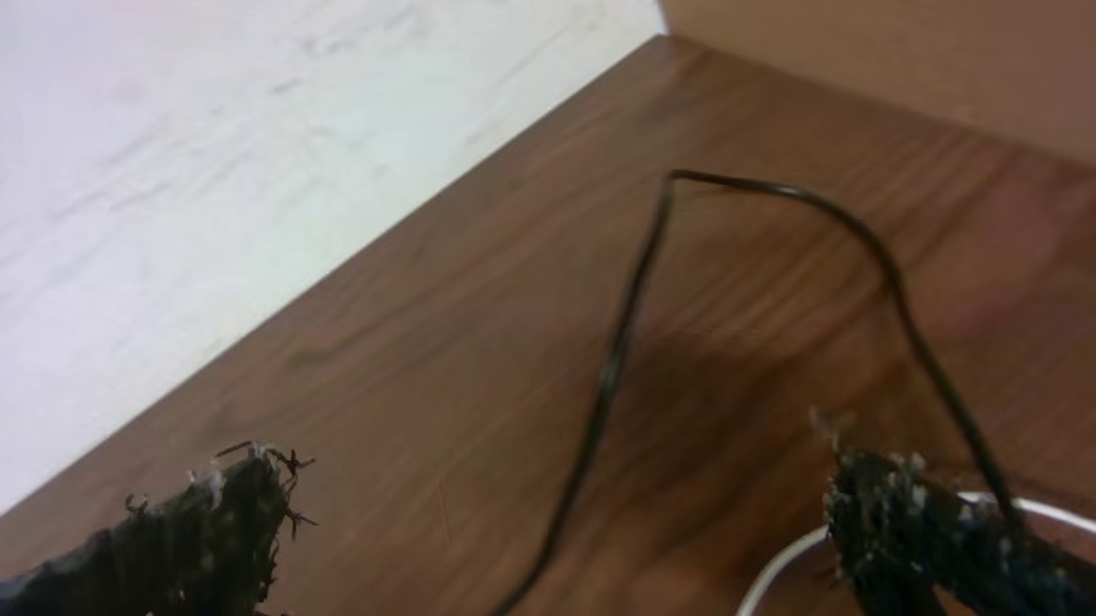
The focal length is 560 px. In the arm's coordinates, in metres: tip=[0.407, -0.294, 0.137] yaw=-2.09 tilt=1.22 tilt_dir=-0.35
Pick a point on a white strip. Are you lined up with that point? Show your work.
White strip: at (1045, 510)
Spot straight below the gripper: below the image
Offset right in the image ~ 0.112 m
Offset up in the image ~ 0.035 m
Image right, in the arm's axes = (cos(yaw), sin(yaw)) = (cos(-2.09), sin(-2.09)) = (-0.496, -0.868)
Image up, in the arm's axes = (-sin(yaw), cos(yaw)) = (0.868, -0.496)
Move = offset right * image right + offset up * image up = 0.112 * (-0.496, -0.868) + 0.035 * (0.868, -0.496) = (-0.025, -0.115) m
Goal = tip + move = (0.407, -0.294) + (-0.025, -0.115) = (0.382, -0.409) m
Length of the move = sqrt((-0.025)**2 + (-0.115)**2) = 0.118 m
Lined up (within 0.02 m)? 0.118 >= 0.02, so no
